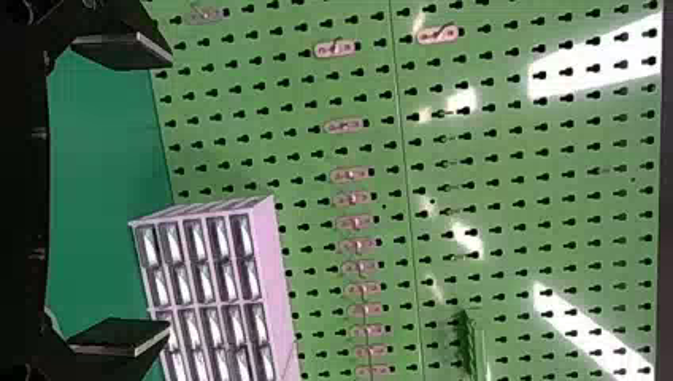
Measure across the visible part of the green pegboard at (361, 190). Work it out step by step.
Real size ≈ 99.5 cm
Edge pixels: (175, 190), (656, 190)
Apparent size = 656 − 175 = 481 px
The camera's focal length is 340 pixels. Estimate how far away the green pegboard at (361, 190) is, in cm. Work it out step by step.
Distance from the camera = focal length × real size / apparent size = 340 × 99.5 / 481 = 70.3 cm
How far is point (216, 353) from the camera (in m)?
0.617
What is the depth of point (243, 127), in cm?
70.7
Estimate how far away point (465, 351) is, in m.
0.742
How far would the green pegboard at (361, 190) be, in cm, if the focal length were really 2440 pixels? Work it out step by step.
Distance from the camera = focal length × real size / apparent size = 2440 × 99.5 / 481 = 504.7 cm
